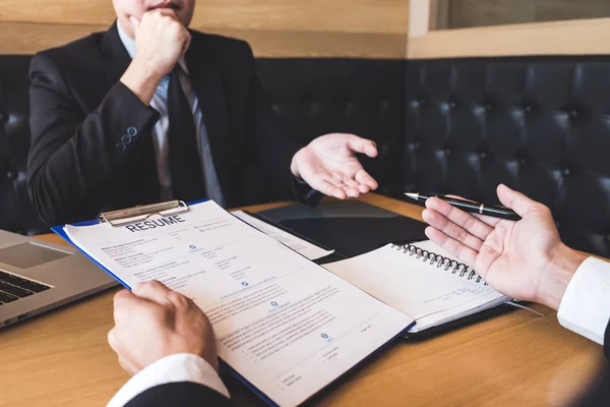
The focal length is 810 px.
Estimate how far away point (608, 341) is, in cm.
88.5
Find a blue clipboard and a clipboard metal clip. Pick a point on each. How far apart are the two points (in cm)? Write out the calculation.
Blue clipboard: pixel (96, 222), depth ≈ 105.7 cm
Clipboard metal clip: pixel (142, 213), depth ≈ 109.6 cm
Gap in the image plane ≈ 5.4 cm
Depth gap = 109.6 − 105.7 = 3.9 cm
Distance = √(gap in the image plane² + depth gap²) = √(5.4² + 3.9²) = 6.7 cm
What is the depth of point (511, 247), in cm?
102.2
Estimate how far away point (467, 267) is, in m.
1.056
